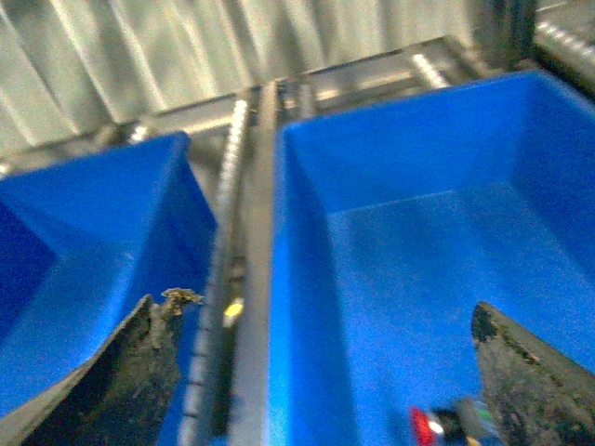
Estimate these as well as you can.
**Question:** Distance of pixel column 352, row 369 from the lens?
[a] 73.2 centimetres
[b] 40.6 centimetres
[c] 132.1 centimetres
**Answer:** [b] 40.6 centimetres

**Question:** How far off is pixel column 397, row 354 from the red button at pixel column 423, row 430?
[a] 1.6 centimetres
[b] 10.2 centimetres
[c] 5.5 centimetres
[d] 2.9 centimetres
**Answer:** [b] 10.2 centimetres

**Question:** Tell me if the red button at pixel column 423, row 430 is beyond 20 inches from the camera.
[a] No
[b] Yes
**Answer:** [a] No

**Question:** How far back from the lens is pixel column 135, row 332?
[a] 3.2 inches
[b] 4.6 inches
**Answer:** [a] 3.2 inches

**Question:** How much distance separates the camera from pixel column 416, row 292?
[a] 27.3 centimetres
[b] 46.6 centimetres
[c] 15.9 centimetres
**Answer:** [b] 46.6 centimetres

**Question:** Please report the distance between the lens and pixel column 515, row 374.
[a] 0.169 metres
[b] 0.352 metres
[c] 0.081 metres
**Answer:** [c] 0.081 metres

